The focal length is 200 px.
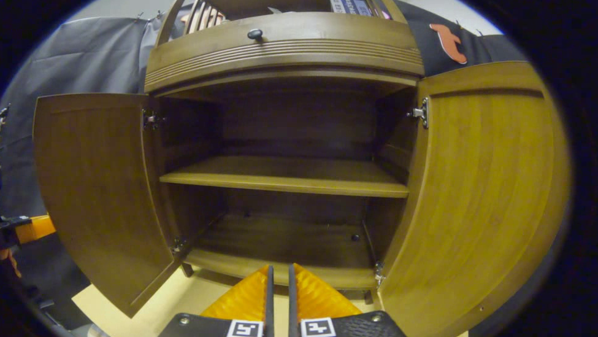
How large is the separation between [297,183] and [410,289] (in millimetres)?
298

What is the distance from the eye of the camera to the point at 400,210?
1.137ft

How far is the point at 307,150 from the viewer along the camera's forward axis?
59.0 cm

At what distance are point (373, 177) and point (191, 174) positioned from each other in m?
0.395

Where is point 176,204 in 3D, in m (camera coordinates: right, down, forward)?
(-0.302, 0.095, 0.410)

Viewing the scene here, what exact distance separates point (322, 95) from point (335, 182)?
33.0 cm

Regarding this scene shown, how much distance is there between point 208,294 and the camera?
0.391 meters

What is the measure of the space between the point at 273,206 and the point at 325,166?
1.046 feet

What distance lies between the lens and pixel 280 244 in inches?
21.45

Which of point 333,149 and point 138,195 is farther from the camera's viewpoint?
point 333,149

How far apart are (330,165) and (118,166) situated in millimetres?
471

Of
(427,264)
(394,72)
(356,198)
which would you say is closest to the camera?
(427,264)

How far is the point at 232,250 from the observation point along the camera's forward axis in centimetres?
48.9

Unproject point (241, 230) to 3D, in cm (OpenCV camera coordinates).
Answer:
(-18.9, 23.4, 60.5)

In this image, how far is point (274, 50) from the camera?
0.852ft

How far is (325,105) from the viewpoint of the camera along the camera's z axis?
0.556 meters

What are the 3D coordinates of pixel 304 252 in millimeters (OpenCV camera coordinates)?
(21, 272, 516)

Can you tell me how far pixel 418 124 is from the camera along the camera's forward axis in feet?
0.927

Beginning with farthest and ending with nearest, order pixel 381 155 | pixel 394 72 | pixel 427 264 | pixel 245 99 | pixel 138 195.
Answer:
pixel 245 99
pixel 381 155
pixel 138 195
pixel 394 72
pixel 427 264

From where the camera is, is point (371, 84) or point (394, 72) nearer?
point (394, 72)

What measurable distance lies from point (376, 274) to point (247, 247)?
367mm

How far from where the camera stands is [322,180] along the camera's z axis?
1.220ft

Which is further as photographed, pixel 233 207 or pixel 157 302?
pixel 233 207
